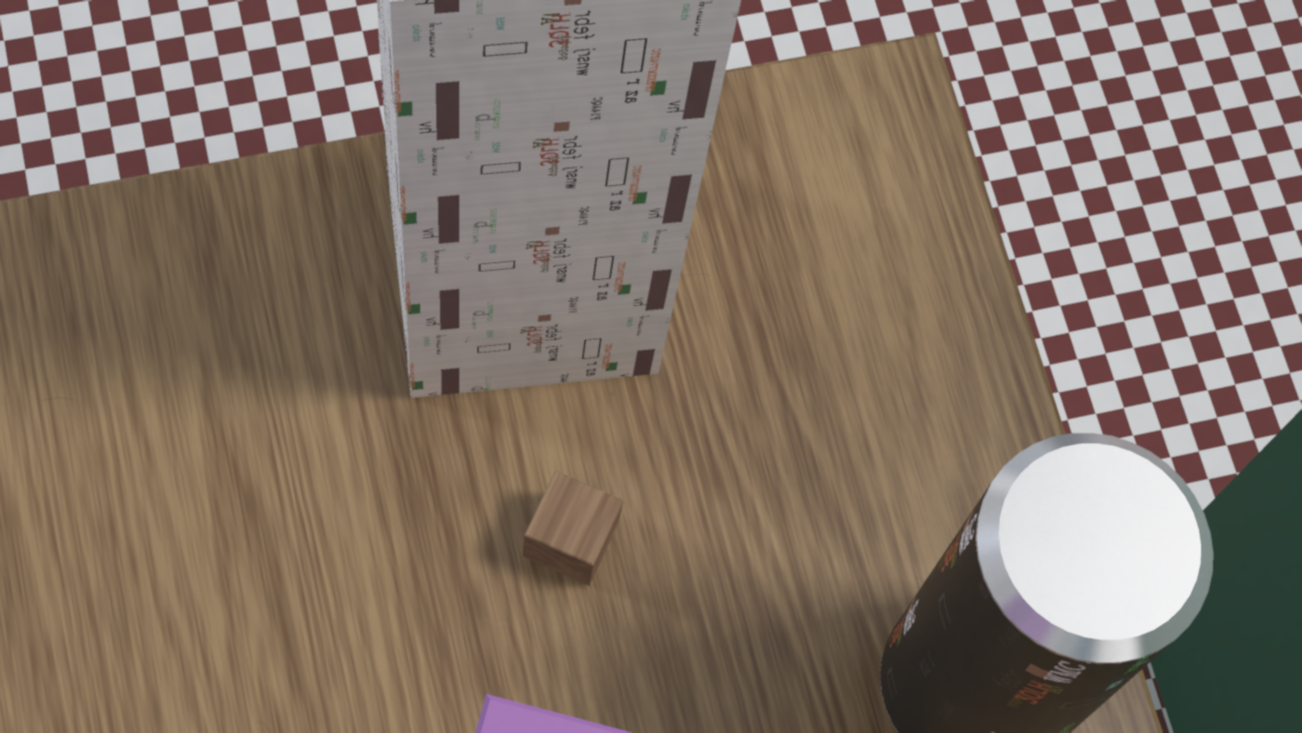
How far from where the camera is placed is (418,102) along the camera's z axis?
0.485m

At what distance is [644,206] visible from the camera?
54.9 cm

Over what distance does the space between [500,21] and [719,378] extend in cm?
21.7

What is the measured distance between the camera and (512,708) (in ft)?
1.077

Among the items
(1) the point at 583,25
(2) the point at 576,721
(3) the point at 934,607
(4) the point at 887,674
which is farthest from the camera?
(4) the point at 887,674

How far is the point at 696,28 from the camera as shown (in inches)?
18.56

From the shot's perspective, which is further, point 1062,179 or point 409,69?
point 1062,179

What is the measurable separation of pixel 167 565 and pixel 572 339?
0.126 metres

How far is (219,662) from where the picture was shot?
615 mm

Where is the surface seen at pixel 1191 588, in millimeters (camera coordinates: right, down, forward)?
(118, 48, 502)

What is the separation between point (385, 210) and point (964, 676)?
0.746ft

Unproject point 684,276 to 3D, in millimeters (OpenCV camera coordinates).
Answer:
(10, -26, 667)

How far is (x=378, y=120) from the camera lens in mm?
1678

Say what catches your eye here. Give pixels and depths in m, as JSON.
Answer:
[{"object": "can", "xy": [1050, 593], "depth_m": 0.499}]

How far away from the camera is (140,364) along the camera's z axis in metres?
0.645

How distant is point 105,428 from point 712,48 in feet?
0.792

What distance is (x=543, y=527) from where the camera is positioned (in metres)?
0.615

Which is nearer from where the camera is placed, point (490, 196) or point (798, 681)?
point (490, 196)
